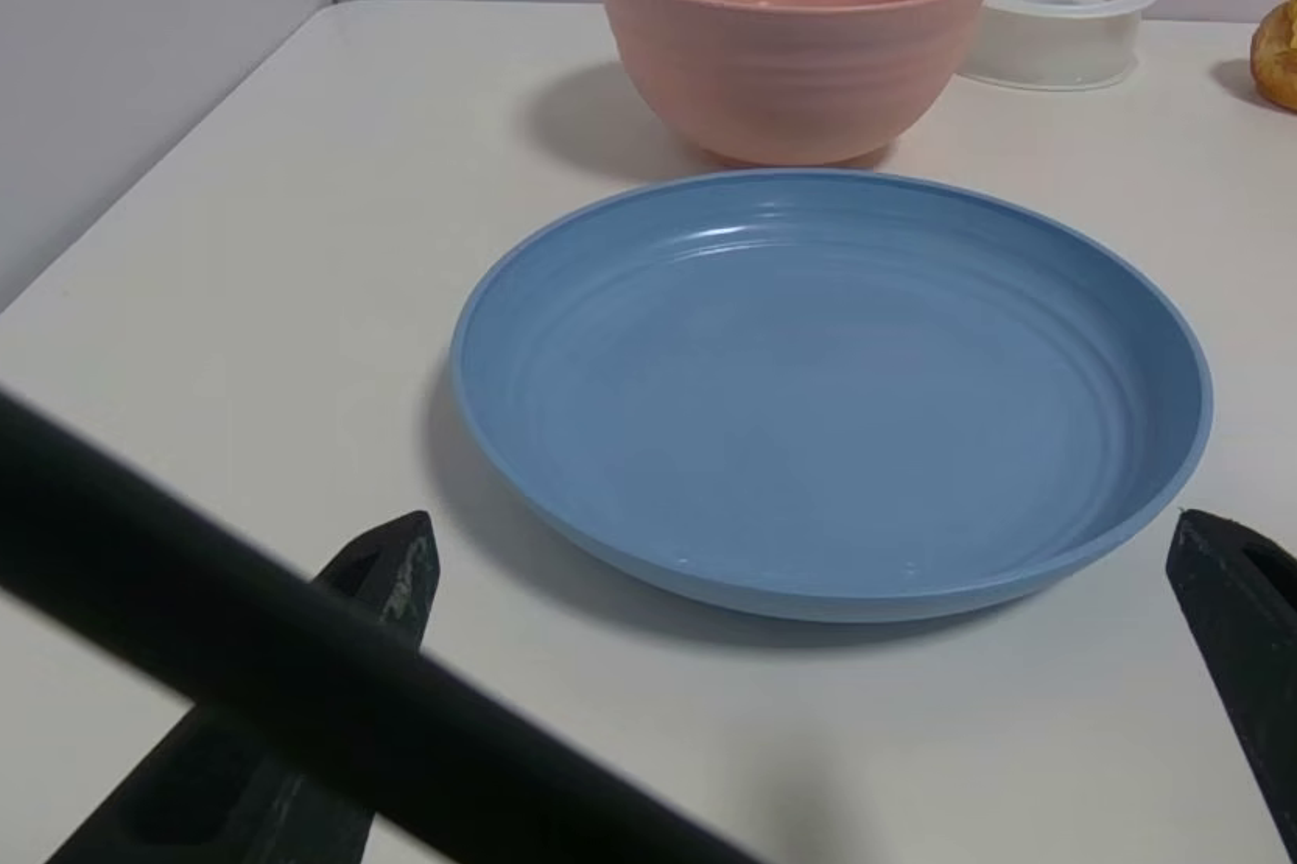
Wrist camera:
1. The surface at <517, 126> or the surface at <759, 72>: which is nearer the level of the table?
the surface at <517, 126>
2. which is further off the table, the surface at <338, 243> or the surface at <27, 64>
the surface at <27, 64>
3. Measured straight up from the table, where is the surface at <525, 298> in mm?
21 mm
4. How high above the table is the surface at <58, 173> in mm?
15 mm
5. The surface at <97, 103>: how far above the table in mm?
28 mm
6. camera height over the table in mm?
178 mm
